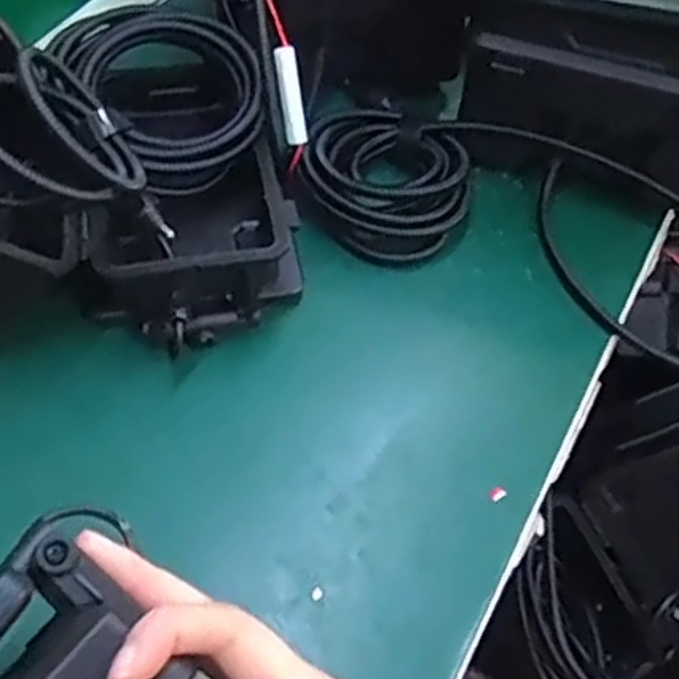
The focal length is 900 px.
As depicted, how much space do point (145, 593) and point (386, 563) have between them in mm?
156

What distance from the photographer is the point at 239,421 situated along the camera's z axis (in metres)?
0.467

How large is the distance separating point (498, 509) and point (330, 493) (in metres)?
0.083

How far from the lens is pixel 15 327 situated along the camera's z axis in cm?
49.6

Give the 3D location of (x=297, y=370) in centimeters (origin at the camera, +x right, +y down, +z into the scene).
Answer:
(-2.3, 1.6, 48.8)

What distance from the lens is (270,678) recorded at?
0.961ft

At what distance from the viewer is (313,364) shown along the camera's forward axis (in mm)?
492

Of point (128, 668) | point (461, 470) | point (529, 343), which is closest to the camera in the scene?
point (128, 668)

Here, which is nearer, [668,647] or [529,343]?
[529,343]

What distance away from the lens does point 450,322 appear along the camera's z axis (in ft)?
1.701

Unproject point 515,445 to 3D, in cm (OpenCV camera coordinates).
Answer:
(9.2, 5.5, 47.4)

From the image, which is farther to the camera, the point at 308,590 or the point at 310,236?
the point at 310,236

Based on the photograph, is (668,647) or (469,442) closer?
(469,442)

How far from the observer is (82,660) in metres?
0.280

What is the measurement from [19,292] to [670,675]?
55.2cm

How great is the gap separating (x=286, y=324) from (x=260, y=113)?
120 millimetres

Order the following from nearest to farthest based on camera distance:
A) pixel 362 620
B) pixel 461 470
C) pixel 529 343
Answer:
1. pixel 362 620
2. pixel 461 470
3. pixel 529 343

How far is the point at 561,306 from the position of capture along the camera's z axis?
522 millimetres

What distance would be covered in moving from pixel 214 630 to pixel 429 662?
6.21 inches

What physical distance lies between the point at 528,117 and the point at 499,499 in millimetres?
226

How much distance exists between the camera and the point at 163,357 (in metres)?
0.483

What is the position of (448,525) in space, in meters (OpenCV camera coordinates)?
(0.053, 0.090, 0.445)

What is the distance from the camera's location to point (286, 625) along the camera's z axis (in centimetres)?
41.7
